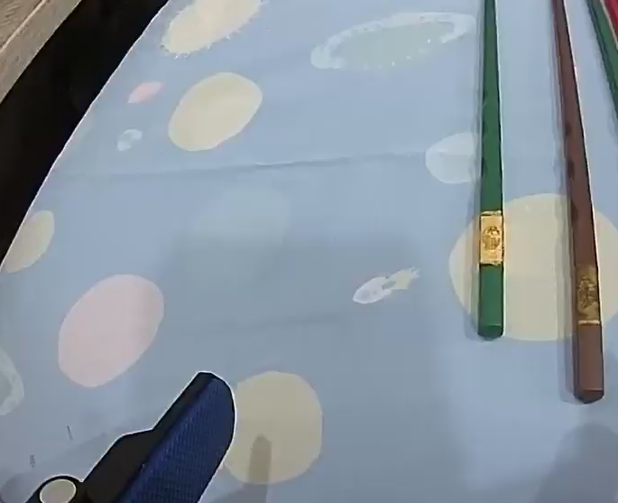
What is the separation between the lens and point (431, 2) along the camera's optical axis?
244mm

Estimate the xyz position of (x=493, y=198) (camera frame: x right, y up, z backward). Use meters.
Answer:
(0.059, 0.017, -0.170)

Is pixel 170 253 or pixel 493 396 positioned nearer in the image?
pixel 493 396

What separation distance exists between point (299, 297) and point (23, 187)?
1.815 feet

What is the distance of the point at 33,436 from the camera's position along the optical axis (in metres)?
0.181

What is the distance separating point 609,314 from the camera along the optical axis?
13.7cm

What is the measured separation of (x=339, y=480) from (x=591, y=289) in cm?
8.8

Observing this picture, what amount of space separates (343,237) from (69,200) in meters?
0.145

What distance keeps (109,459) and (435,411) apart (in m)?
0.087

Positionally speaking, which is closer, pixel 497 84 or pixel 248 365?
pixel 248 365

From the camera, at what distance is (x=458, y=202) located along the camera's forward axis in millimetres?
176

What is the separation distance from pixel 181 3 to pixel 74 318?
22.2 centimetres

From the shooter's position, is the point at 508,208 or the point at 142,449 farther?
the point at 508,208

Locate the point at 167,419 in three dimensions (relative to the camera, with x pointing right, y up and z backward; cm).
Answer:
(-2.8, -3.2, -10.1)

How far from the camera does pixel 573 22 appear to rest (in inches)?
8.16

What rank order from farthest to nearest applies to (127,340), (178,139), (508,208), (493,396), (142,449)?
(178,139)
(127,340)
(508,208)
(493,396)
(142,449)

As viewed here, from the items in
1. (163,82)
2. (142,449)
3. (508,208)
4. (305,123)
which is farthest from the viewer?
(163,82)

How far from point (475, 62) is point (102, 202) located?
0.569ft

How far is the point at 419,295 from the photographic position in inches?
6.38

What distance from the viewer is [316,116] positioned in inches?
8.75

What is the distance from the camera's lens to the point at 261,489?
145 mm

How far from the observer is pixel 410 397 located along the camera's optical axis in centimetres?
14.6

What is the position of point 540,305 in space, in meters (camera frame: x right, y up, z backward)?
(0.065, -0.016, -0.147)
